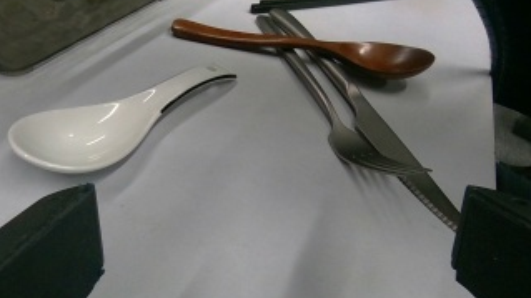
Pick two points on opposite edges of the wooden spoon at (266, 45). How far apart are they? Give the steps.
Physical span ≈ 17.6 cm
Edges: (175, 35), (430, 65)
Span in pixels = √((430 - 175)² + (65 - 35)²) = 257 px
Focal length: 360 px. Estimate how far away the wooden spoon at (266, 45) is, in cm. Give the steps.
Distance = focal length · physical span / span in pixels = 360 · 17.6 / 257 = 24.7 cm
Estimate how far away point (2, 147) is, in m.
0.165
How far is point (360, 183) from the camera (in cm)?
19.0
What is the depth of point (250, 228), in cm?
16.1
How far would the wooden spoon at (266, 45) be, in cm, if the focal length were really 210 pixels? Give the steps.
Distance = focal length · physical span / span in pixels = 210 · 17.6 / 257 = 14.4 cm
